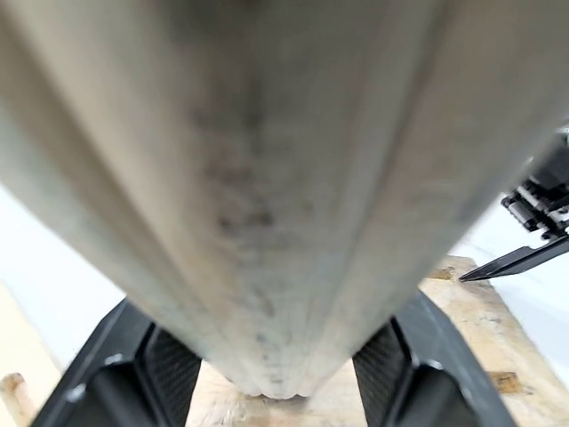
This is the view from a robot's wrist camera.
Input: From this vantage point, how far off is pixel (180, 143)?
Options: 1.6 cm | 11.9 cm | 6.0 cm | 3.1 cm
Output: 3.1 cm
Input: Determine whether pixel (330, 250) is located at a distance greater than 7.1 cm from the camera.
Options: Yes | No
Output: No
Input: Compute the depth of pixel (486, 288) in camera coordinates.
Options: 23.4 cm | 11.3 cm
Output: 23.4 cm
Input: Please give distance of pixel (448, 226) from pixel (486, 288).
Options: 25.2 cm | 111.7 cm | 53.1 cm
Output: 25.2 cm
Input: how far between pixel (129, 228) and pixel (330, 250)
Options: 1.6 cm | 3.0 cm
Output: 3.0 cm
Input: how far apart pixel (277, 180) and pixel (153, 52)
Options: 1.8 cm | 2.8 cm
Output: 1.8 cm
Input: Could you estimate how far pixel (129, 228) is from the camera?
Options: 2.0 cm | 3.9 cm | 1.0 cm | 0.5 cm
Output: 3.9 cm
